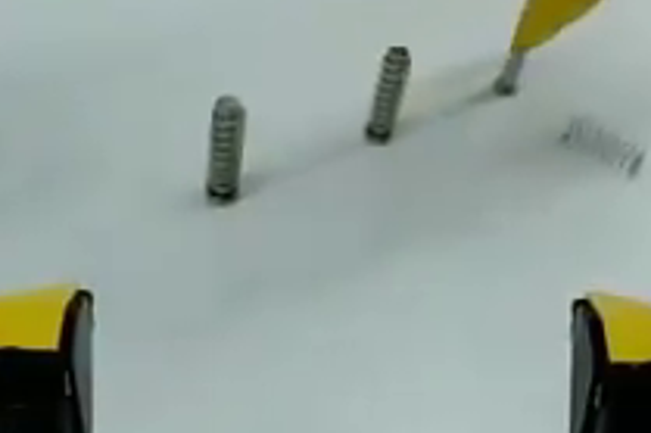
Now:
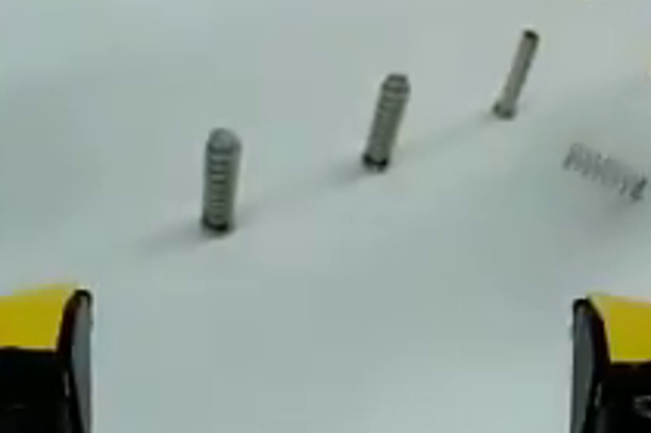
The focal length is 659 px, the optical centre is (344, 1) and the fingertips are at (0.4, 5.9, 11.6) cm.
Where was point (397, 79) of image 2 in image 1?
[398, 51]
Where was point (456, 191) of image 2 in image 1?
[456, 166]
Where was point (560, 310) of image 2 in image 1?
[559, 308]
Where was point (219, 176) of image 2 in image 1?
[224, 143]
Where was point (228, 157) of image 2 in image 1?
[234, 124]
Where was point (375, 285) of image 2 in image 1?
[377, 254]
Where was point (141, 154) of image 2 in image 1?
[144, 129]
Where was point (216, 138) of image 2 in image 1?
[221, 105]
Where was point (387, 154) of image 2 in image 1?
[390, 127]
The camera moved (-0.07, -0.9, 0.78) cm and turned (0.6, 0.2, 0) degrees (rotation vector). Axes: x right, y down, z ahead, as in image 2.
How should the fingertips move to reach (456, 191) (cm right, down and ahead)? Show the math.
In image 1: (456, 166)
Lens distortion: too large to triangulate
Estimated depth ≈ 34.3 cm
Right of the camera ≈ 6.0 cm
Down from the camera ≈ 10.3 cm
From the fingertips = (right, down, depth) − fingertips = (6.0, 10.3, 34.3) − (0.4, 5.9, 11.6) = (5.6, 4.4, 22.7) cm
Between the fingers? no
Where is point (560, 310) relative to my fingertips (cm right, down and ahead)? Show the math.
In image 1: (559, 308)
Lens distortion: too large to triangulate
Estimated depth ≈ 27.8 cm
Right of the camera ≈ 10.3 cm
Down from the camera ≈ 14.8 cm
From the fingertips = (right, down, depth) − fingertips = (10.3, 14.8, 27.8) − (0.4, 5.9, 11.6) = (9.9, 8.9, 16.2) cm
Between the fingers? no
